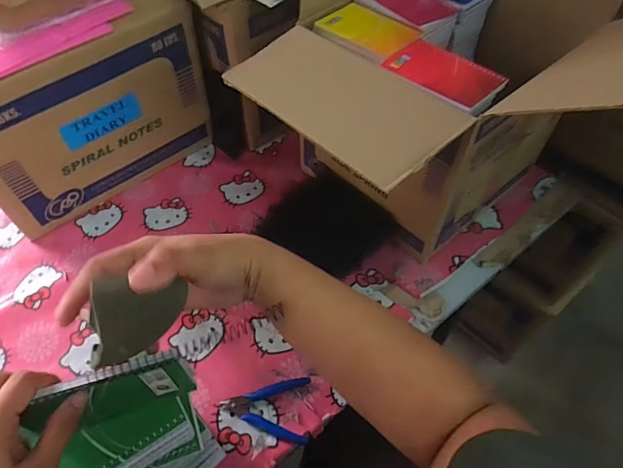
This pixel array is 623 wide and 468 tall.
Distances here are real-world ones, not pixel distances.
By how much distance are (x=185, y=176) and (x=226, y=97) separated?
174mm

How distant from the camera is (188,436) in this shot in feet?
1.247

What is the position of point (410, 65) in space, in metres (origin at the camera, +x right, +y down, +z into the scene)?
(0.122, -0.208, 0.544)

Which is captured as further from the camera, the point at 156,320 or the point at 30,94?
the point at 30,94

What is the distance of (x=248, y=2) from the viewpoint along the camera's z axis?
65.3cm

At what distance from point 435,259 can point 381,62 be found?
324 mm

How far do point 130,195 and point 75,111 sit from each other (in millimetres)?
202

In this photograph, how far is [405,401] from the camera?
333mm

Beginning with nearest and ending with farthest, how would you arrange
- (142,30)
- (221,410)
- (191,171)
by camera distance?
(221,410) → (142,30) → (191,171)

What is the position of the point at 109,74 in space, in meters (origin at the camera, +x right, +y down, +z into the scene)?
(-0.314, -0.249, 0.638)

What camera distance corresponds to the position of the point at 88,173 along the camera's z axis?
2.375 feet

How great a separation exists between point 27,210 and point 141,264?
574 millimetres

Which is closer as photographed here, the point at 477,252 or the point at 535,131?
the point at 535,131

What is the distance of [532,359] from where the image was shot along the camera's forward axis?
1.392 m

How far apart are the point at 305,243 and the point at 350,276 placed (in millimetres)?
90

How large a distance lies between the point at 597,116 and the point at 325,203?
1.681ft

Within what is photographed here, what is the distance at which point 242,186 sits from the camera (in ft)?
2.668

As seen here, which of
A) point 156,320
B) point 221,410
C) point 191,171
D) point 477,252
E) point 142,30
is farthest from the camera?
point 191,171

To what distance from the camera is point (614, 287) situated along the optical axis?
1114 millimetres

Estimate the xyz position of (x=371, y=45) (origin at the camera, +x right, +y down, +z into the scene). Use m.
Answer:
(0.079, -0.249, 0.577)

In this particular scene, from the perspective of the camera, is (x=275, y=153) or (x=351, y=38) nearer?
(x=351, y=38)

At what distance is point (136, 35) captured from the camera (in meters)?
0.631

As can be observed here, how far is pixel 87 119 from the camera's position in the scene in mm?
656
